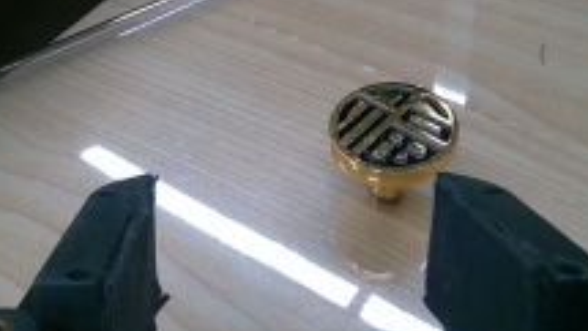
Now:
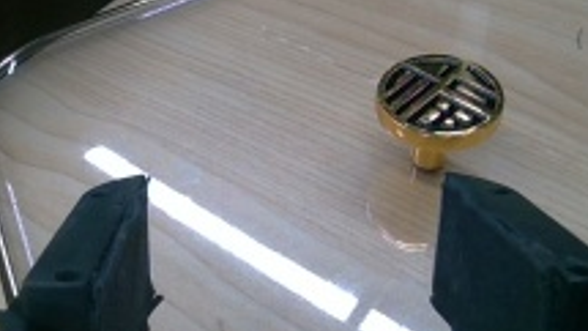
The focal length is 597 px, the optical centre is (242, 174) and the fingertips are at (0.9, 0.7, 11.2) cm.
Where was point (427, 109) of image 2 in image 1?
[379, 143]
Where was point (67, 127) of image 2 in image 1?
[21, 162]
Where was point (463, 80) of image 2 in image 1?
[417, 110]
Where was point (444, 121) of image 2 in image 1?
[396, 155]
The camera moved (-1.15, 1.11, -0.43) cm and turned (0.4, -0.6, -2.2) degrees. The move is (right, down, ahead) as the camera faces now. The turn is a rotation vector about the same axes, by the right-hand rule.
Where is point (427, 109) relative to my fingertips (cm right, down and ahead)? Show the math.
Match in image 1: (379, 143)
Lens distortion: small
With the camera's turn undone = (379, 143) rotated by (-0.4, 0.6, 2.2) degrees = (387, 153)
Parallax in y = 153 - 109 = 44 px
Pixels from centre = 153 - 174 = -21 px
Depth = (focal length * move down - pixels from centre * move ahead) / parallax = (597 * 1.11 - (-21) * (-0.43)) / 44 = (662.67 - 9.03) / 44 = 653.64 / 44 = 14.9 cm
Right of the camera = (x - centre x) * depth / focal length = (427 - 242) * 14.9 / 597 = 4.6 cm
Down from the camera = (y - centre y) * depth / focal length = (109 - 174) * 14.9 / 597 = -1.6 cm
Offset = (right, down, depth) - fingertips = (4.6, -1.6, 14.9) - (0.9, 0.7, 11.2) = (3.7, -2.3, 3.7) cm
Would closing now pinch that exact spot? no
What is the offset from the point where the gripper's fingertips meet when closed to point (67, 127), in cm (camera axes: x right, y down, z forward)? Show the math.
Match in image 1: (21, 162)
Lens distortion: small
With the camera's turn undone = (21, 162) rotated by (-0.4, 0.6, 2.2) degrees = (29, 158)
Parallax in x = 29 - 67 = -38 px
Pixels from centre = 29 - 242 = -213 px
Depth = (focal length * move right - pixels from centre * move ahead) / parallax = (597 * (-1.15) - (-213) * (-0.43)) / (-38) = (-686.55 - 91.59) / (-38) = -778.14 / (-38) = 20.5 cm
Right of the camera = (x - centre x) * depth / focal length = (67 - 242) * 20.5 / 597 = -6.0 cm
Down from the camera = (y - centre y) * depth / focal length = (127 - 174) * 20.5 / 597 = -1.6 cm
Offset = (right, down, depth) - fingertips = (-6.0, -1.6, 20.5) - (0.9, 0.7, 11.2) = (-6.9, -2.3, 9.3) cm
Would closing now pinch that exact spot? no
